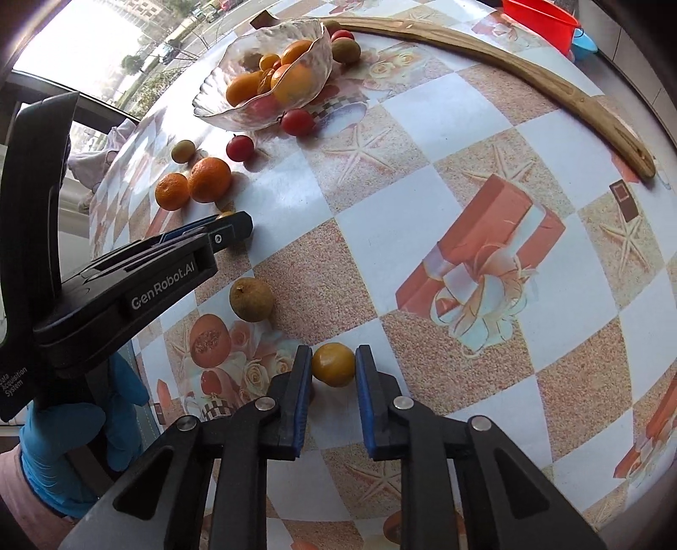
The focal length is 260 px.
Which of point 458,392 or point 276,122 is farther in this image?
point 276,122

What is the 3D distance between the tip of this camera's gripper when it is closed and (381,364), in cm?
2.5

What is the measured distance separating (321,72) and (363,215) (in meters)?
0.11

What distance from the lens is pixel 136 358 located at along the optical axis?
0.24 m

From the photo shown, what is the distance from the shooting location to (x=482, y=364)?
0.11 m

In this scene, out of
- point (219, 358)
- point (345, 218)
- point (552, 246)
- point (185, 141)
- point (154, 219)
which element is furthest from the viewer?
point (154, 219)

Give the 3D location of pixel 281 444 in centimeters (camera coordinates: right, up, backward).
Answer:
(-1.5, -4.5, -6.5)

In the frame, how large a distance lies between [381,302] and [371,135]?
4.18 inches

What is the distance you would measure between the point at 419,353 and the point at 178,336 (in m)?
0.20

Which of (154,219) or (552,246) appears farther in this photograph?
(154,219)

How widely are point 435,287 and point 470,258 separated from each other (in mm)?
24

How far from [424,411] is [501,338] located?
6.6cm

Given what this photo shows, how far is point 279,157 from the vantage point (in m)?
0.17

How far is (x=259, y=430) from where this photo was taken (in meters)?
0.07

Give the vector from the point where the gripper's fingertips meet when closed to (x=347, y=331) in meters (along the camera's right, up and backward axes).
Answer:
(0.007, 0.014, -0.011)

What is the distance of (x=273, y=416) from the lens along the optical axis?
75 millimetres

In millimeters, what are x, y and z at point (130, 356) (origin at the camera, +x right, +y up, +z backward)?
(-242, -81, -236)

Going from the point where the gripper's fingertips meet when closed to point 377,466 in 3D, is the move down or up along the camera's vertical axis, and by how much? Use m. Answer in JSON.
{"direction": "down", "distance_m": 0.067}

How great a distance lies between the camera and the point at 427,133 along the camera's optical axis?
0.426ft

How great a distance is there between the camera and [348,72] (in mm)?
157

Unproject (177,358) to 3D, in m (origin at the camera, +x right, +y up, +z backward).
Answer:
(-0.140, -0.063, -0.201)

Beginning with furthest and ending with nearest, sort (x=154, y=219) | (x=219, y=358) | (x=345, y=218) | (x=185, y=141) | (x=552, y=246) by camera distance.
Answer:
(x=154, y=219) > (x=185, y=141) > (x=219, y=358) > (x=345, y=218) > (x=552, y=246)

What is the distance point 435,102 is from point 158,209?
292 millimetres

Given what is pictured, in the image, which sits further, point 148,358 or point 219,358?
point 148,358

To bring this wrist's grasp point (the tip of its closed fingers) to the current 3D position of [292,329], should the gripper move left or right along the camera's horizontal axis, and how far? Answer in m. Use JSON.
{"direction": "left", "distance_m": 0.025}

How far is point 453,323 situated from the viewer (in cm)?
11.8

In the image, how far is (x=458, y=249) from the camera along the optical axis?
0.12 metres
